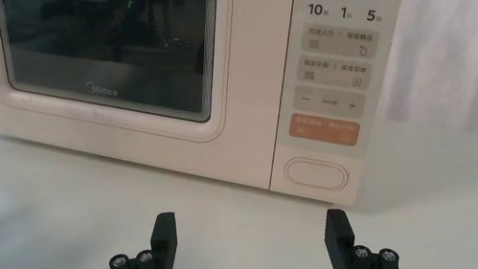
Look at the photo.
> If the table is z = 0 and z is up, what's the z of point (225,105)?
0.093 m
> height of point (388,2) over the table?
0.199 m
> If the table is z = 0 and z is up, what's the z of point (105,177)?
0.000 m
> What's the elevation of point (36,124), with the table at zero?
0.033 m
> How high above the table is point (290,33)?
0.166 m
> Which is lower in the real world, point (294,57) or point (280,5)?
Point (294,57)
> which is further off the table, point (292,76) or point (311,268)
Point (292,76)
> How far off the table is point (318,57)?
0.150 m
